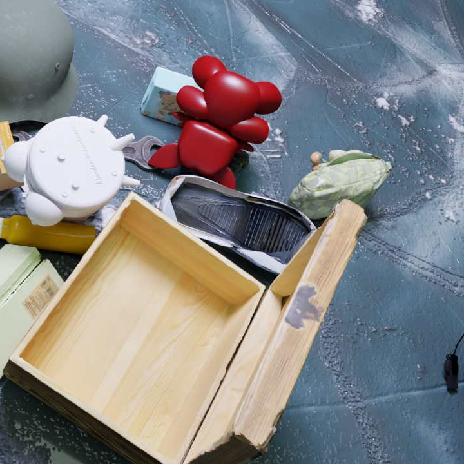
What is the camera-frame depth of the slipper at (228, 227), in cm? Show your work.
Opposite edges: (168, 185), (299, 249)
Real size parallel to the image plane ~ 23.1 cm
Size in the image = sqrt((299 - 168)**2 + (249 - 185)**2) = 146 px
Focal length ~ 590 px
Depth = focal length * real size / size in the image = 590 * 23.1 / 146 = 93.3 cm
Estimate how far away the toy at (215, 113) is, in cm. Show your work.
Opposite edges: (211, 56), (166, 168)
Real size parallel to the image plane ~ 19.6 cm
Size in the image = sqrt((211 - 166)**2 + (168 - 56)**2) = 121 px
Depth = focal length * real size / size in the image = 590 * 19.6 / 121 = 95.6 cm
